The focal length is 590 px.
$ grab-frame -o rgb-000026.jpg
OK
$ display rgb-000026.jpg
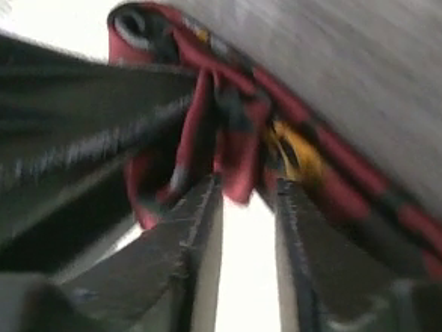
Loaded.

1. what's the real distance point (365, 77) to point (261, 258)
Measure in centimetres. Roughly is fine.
About 10 centimeters
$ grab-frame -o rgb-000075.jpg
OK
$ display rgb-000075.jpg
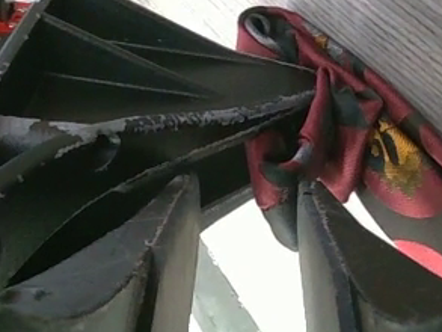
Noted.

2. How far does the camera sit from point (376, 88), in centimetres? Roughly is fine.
About 16 centimeters
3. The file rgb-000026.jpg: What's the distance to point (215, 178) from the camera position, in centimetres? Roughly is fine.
About 14 centimeters
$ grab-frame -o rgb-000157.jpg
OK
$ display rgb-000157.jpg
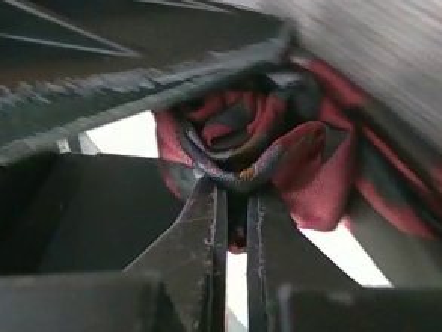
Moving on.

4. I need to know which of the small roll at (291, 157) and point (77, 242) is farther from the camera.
Point (77, 242)
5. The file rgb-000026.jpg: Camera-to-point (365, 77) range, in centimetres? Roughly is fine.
About 12 centimeters
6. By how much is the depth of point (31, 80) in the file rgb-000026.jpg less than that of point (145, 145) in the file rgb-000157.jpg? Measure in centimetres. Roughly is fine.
16 centimeters
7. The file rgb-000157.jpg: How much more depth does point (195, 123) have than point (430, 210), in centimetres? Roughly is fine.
About 2 centimeters
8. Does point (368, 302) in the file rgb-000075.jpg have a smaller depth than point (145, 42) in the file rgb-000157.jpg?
Yep
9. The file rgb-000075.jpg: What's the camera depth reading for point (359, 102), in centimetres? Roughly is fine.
About 16 centimeters
